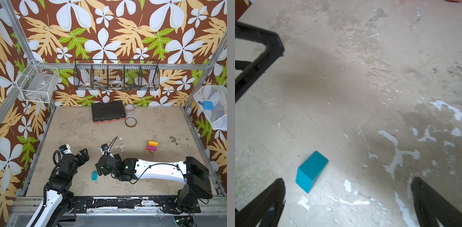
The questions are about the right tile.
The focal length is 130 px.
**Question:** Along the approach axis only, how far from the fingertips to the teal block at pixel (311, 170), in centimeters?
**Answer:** 7.7 cm

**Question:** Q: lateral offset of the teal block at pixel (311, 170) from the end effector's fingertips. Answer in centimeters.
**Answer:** Left: 5.3 cm

